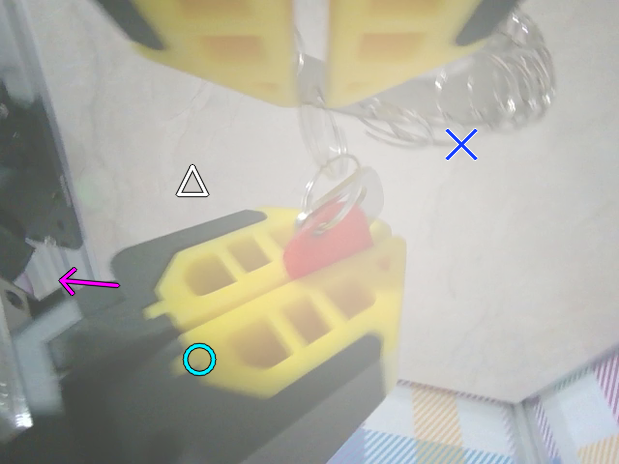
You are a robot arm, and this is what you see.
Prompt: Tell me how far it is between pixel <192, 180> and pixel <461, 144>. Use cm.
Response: Approx. 26.0 cm

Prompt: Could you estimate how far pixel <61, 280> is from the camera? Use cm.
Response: Approx. 53.8 cm

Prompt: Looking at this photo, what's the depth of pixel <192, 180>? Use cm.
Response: Approx. 38.7 cm

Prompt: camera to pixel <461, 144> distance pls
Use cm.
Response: Approx. 32.7 cm

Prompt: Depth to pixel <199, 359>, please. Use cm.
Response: Approx. 6.9 cm

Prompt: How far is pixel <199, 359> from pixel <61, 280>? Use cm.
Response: Approx. 58.2 cm

